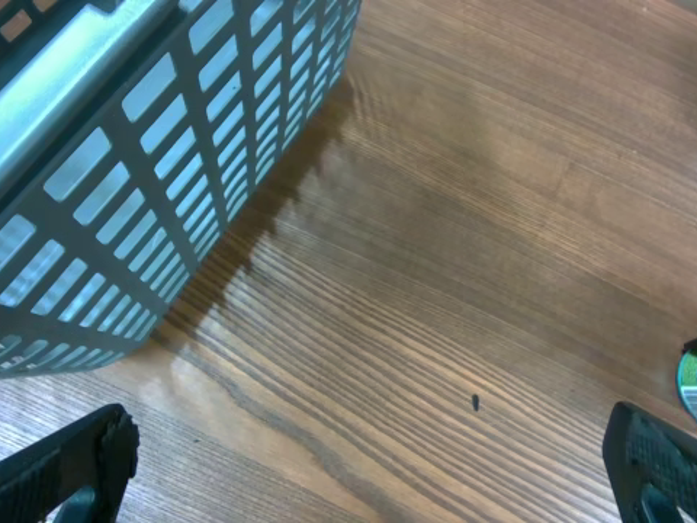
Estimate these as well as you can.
Q1. Estimate depth: the surface at (x=687, y=452). Answer in millimeters. A rough figure will do.
A1. The depth is 69 mm.

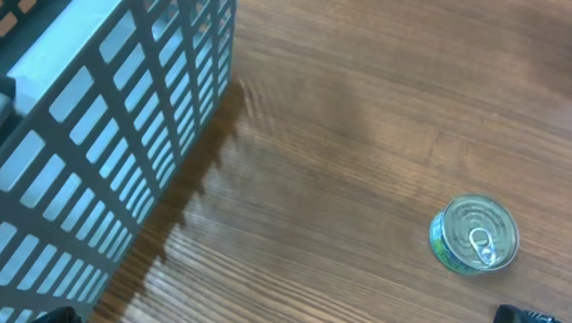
Q2. Estimate depth: the surface at (x=280, y=10). Answer in millimeters. A rough figure will do.
A2. The depth is 526 mm.

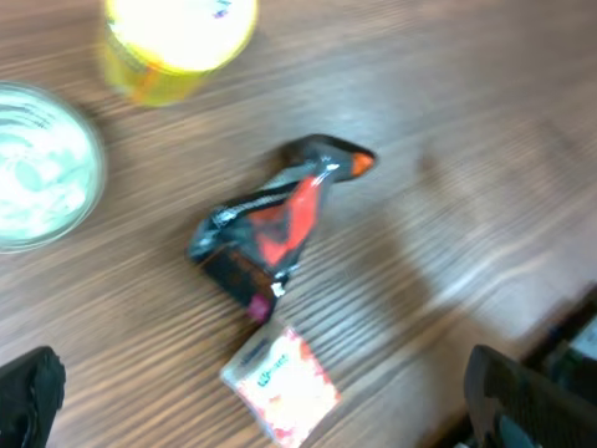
Q3. Estimate depth: the surface at (x=177, y=148). Answer in millimeters. A rough figure will do.
A3. The depth is 240 mm.

